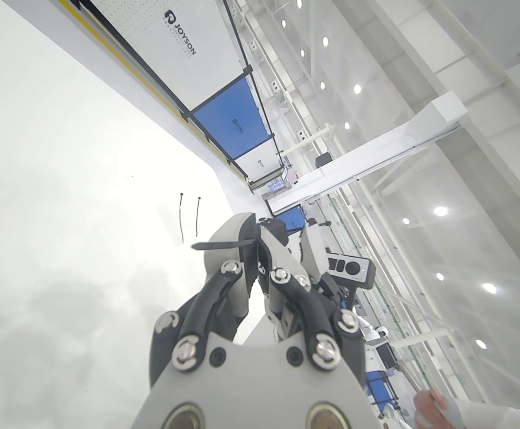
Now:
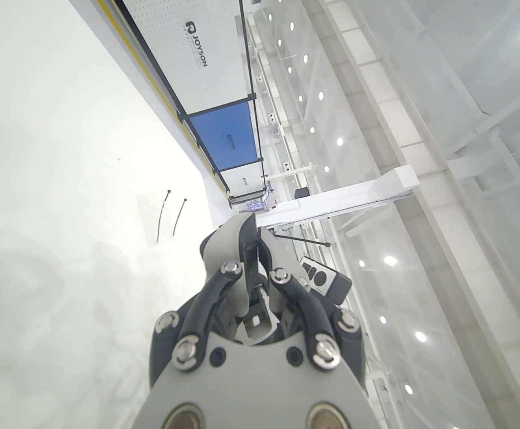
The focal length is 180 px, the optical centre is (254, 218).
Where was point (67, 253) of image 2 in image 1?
[109, 267]
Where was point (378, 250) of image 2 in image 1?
[423, 202]
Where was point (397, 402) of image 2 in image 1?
[469, 358]
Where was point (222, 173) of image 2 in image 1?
[237, 160]
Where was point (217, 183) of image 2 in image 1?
[234, 172]
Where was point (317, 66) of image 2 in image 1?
[314, 6]
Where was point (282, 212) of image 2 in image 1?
[305, 185]
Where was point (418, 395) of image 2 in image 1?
[494, 348]
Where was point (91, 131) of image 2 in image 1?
[100, 158]
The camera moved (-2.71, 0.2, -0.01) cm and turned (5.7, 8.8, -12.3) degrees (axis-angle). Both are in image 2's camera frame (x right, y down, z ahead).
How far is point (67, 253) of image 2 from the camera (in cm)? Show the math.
In image 1: (109, 267)
Lens distortion: small
Without the rotation = (109, 267) rotated by (-5.7, -8.8, 12.3) degrees = (40, 254)
Parallax in x = 40 - 67 = -27 px
Pixels from centre = 40 - 254 = -214 px
Depth = (focal length · move right - pixels from centre · move ahead) / parallax = (180 · (-2.71) - (-214) · (-0.01)) / (-27) = (-487.8 - 2.14) / (-27) = -489.94 / (-27) = 18.1 cm
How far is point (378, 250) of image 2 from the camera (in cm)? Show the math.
In image 1: (423, 202)
Lens distortion: small
Without the rotation = (423, 202) rotated by (-5.7, -8.8, 12.3) degrees = (376, 250)
Parallax in x = 376 - 378 = -2 px, too small to triangulate
Depth ≈ 377.4 cm
